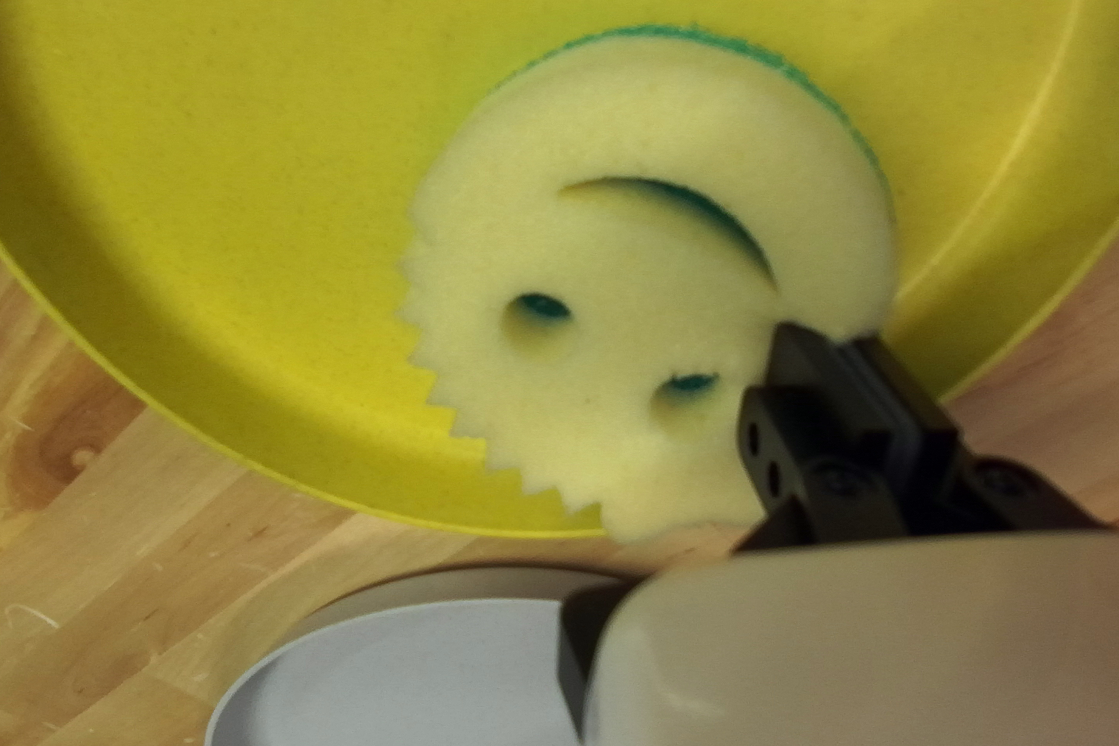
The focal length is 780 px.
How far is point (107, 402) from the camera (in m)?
0.23
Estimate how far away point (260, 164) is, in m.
0.18
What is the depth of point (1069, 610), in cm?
7.1
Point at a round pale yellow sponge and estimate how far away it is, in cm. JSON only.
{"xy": [630, 265], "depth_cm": 14.5}
